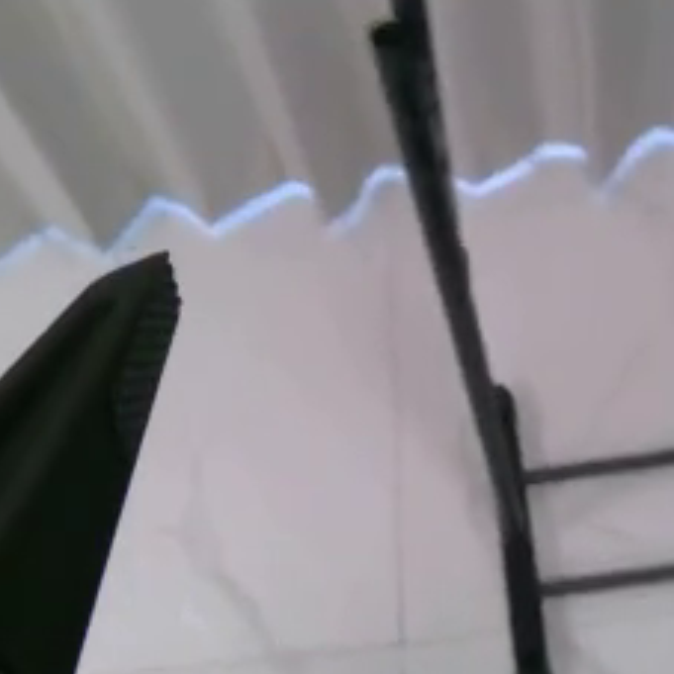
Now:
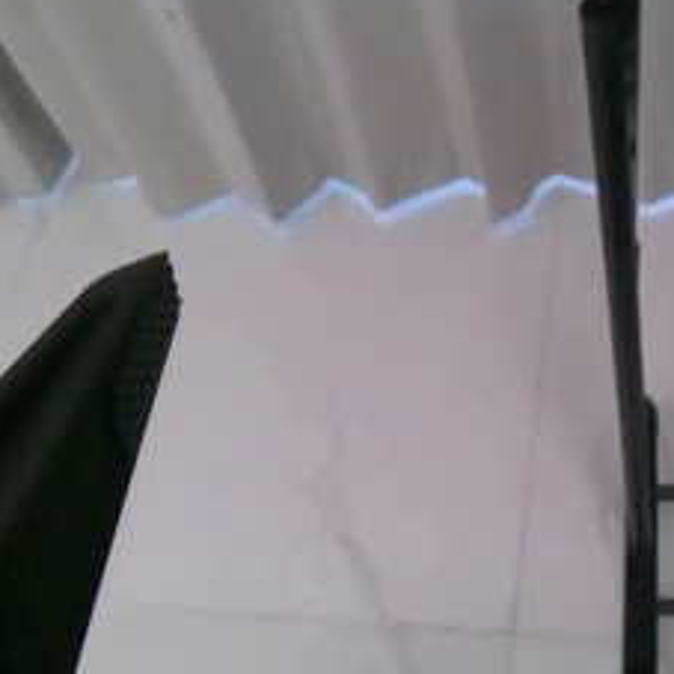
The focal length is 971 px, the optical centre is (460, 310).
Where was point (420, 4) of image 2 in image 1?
[215, 14]
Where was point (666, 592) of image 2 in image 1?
[546, 575]
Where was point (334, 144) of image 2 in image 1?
[150, 162]
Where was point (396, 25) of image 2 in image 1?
[193, 38]
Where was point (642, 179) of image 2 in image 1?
[461, 172]
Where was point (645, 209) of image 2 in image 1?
[471, 195]
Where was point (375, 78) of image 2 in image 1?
[180, 95]
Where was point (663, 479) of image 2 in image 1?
[529, 464]
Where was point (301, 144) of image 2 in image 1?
[115, 166]
